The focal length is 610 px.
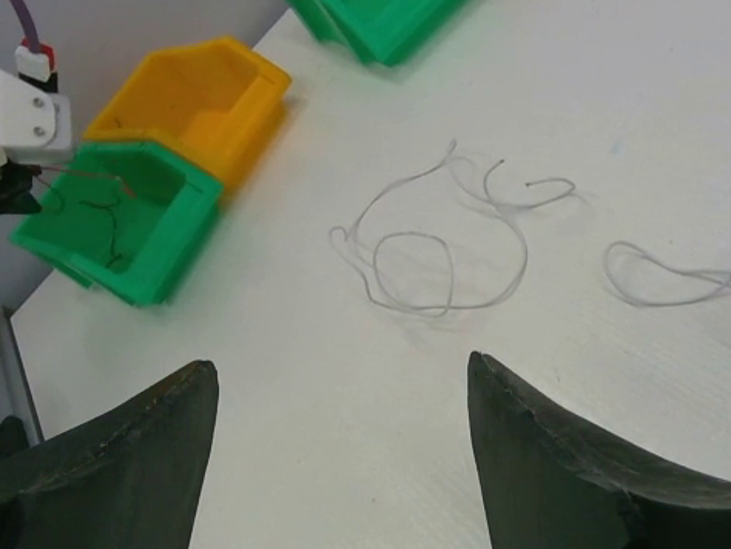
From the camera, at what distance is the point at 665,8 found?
1.249 feet

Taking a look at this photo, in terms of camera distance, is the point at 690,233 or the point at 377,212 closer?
the point at 690,233

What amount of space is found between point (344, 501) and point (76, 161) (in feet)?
1.474

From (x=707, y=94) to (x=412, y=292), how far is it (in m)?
0.193

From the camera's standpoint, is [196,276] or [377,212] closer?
[377,212]

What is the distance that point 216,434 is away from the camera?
0.387 metres

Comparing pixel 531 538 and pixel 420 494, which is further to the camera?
pixel 420 494

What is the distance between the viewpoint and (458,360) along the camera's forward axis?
1.056ft

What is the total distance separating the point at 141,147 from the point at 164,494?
0.473 metres

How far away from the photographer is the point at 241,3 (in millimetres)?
679

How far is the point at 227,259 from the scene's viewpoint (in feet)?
1.601

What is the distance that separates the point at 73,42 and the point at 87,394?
0.355 m

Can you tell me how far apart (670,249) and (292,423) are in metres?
0.225

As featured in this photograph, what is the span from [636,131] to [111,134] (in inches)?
17.90

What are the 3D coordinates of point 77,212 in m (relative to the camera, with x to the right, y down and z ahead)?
(-0.281, -0.061, 0.592)

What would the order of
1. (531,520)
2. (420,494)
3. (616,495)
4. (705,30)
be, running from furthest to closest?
(705,30)
(420,494)
(531,520)
(616,495)

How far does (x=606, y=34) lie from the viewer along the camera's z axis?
396 millimetres

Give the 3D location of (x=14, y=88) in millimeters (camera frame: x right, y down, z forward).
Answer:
(-218, -115, 376)

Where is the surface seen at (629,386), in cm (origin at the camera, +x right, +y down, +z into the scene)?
(11.7, 4.9, 26.7)

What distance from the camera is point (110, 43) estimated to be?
2.058 feet

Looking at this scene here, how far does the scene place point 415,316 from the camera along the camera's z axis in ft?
1.159

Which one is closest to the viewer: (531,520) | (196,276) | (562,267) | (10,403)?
(531,520)

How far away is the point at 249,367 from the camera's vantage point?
15.97 inches
